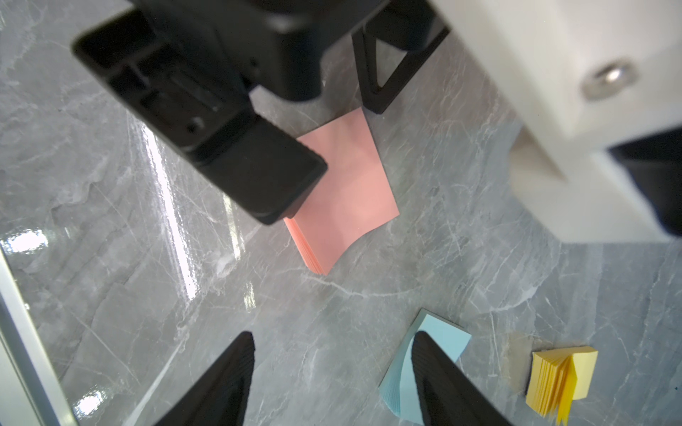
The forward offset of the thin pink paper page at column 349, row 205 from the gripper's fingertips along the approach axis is 8.9cm.
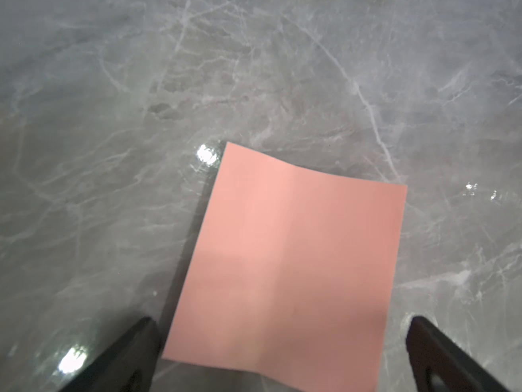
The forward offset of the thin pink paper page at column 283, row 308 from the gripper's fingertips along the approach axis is 1.2cm.
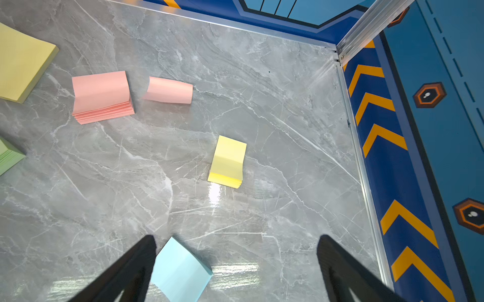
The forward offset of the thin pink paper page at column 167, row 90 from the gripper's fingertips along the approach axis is 24.8cm.
